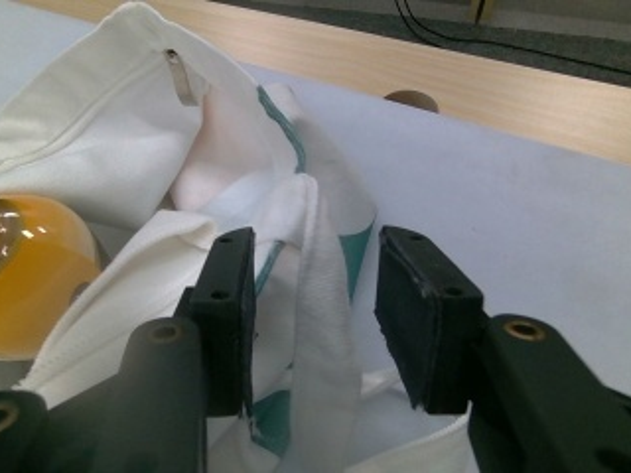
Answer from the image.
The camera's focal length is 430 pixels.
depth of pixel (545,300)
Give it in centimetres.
The depth is 25.0 cm.
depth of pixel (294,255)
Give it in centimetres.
The depth is 12.6 cm.
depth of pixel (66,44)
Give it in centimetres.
The depth is 40.9 cm.
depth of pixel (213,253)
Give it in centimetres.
The depth is 9.0 cm.
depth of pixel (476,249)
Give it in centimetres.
The depth is 26.9 cm.
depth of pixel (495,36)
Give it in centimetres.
The depth is 146.8 cm.
